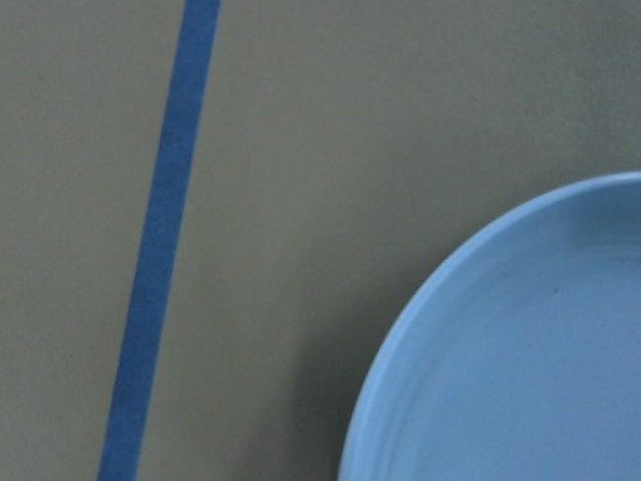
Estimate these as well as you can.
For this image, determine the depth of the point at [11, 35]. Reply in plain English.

Seen from the camera, the point at [11, 35] lies at a depth of 15.8 centimeters.

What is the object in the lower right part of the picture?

A light blue plate or shallow bowl

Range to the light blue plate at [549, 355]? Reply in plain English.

Along the camera's viewing axis, the light blue plate at [549, 355] is 17.9 centimeters out.

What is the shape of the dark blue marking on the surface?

A long, straight strip

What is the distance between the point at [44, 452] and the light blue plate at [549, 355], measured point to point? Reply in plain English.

Going straight from the point at [44, 452] to the light blue plate at [549, 355] covers 14.6 centimeters.

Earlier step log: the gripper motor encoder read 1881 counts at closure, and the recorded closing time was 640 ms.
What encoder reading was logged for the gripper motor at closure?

The gripper motor encoder read 1881 counts at closure.

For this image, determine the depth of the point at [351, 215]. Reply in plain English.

In camera coordinates, the point at [351, 215] has a depth of 17.5 centimeters.

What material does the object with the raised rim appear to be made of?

It appears to be made of smooth plastic.

